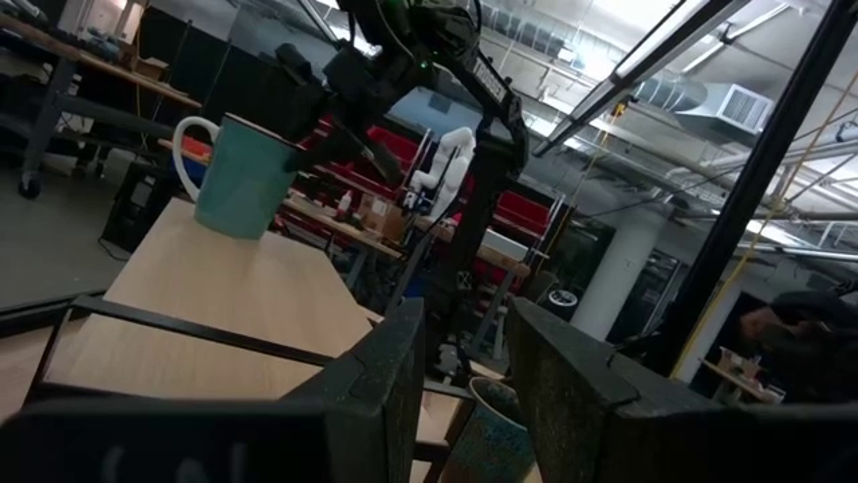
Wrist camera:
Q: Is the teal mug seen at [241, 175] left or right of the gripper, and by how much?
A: Left: 213 millimeters
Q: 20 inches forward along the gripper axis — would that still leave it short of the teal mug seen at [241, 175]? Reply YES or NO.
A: NO
